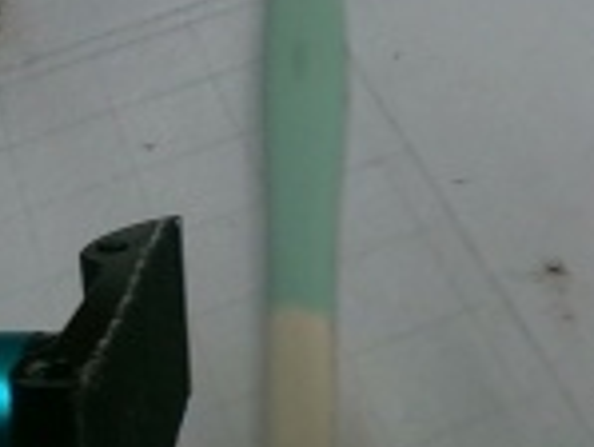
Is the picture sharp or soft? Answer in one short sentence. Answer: The picture is soft and somewhat blurry.
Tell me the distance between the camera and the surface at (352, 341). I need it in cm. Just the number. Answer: 15.7
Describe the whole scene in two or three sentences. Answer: A long, narrow object, mint green along most of its visible length and pale beige at the bottom, runs down the middle of the view over a light grey surface with faint lines and a few dark specks. A black angled part, with a bit of bright teal beside it, sticks in from the lower left and is probably part of the gripper.
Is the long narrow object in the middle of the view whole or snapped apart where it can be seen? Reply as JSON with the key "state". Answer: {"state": "whole"}
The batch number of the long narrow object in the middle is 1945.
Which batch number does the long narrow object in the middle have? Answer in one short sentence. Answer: Its batch number is 1945.
